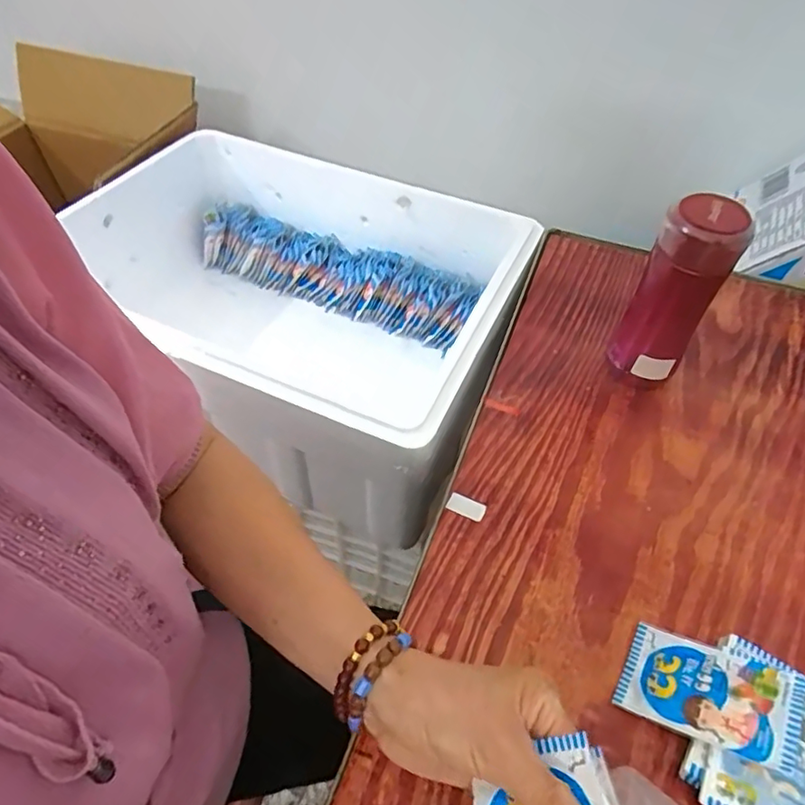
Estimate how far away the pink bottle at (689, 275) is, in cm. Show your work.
Endpoints: (724, 196), (634, 376)
Real size ≈ 18.8 cm
Size in the image = √((724 - 634)² + (376 - 196)²) = 201 px
Focal length ≈ 560 px
Depth = focal length · real size / size in the image = 560 · 18.8 / 201 = 52.4 cm
